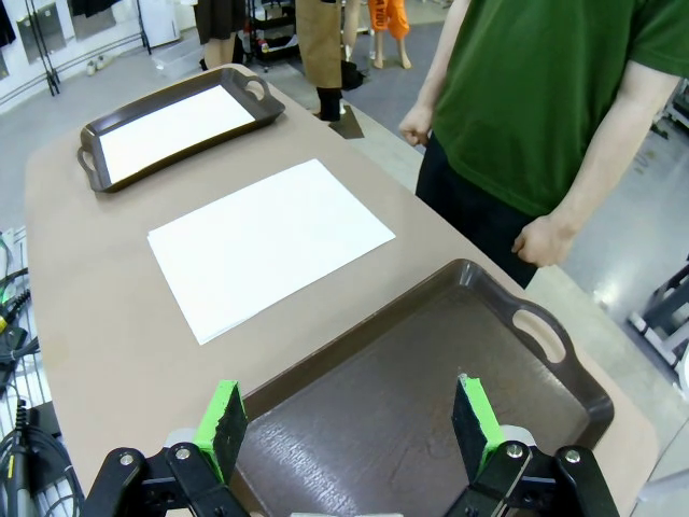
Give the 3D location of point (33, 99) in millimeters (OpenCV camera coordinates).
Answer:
(-3358, -1855, 2887)

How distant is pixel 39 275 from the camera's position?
478mm

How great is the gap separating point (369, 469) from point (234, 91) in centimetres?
78.3

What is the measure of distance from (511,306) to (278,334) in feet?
0.943

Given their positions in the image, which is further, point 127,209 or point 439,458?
point 127,209

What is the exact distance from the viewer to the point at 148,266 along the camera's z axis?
496mm

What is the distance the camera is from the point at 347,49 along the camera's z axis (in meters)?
2.258

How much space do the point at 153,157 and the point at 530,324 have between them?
2.207ft

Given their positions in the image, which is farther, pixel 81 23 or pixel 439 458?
pixel 81 23

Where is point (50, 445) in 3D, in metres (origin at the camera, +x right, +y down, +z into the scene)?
(-0.466, 0.272, 0.439)

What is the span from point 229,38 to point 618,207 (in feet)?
8.431

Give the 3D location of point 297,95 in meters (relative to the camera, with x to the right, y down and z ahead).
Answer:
(-0.340, -1.237, 2.523)

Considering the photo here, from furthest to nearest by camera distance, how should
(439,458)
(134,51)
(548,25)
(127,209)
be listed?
(134,51), (127,209), (548,25), (439,458)

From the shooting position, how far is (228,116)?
715mm

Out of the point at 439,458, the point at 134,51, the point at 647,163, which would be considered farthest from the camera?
the point at 134,51

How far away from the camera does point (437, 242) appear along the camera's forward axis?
53.9cm

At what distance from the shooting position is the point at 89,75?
3.071 meters

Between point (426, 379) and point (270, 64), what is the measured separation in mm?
3169

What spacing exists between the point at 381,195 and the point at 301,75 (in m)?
2.585

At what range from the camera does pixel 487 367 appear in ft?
1.377

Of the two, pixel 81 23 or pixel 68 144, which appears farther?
pixel 81 23

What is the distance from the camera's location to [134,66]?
3106 millimetres

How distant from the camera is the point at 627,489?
32.6 cm
